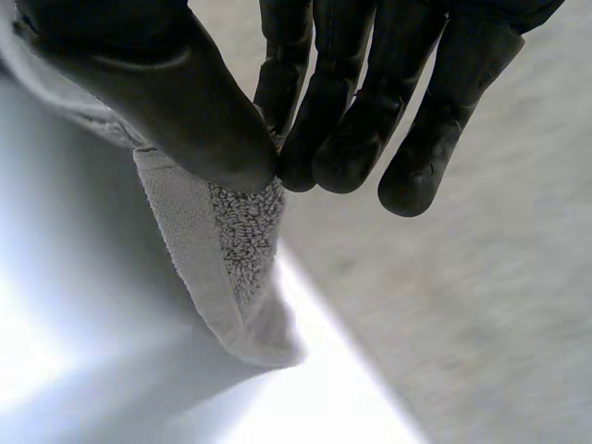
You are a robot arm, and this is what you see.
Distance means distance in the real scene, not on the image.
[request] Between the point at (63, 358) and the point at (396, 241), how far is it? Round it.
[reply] 17 in
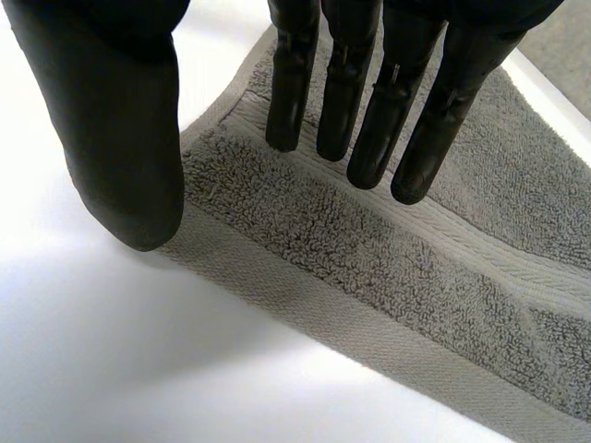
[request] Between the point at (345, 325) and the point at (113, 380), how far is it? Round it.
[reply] 3 in
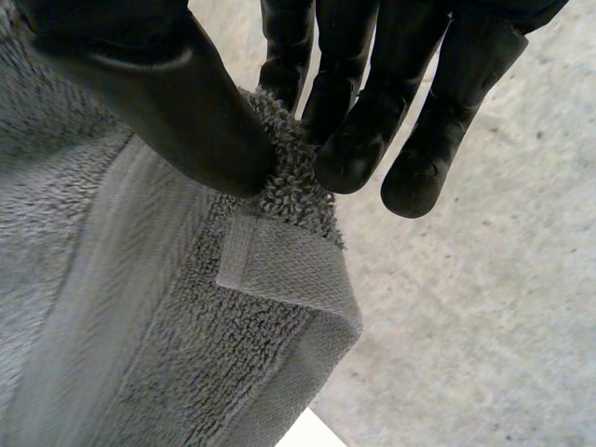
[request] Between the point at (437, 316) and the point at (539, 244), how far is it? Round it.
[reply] 7 in
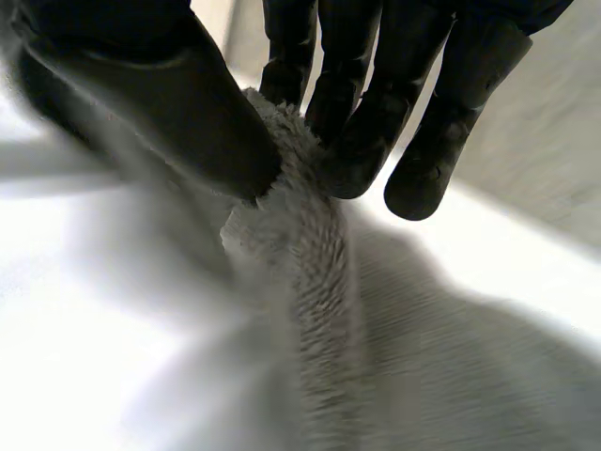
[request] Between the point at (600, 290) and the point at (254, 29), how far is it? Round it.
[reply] 31 in
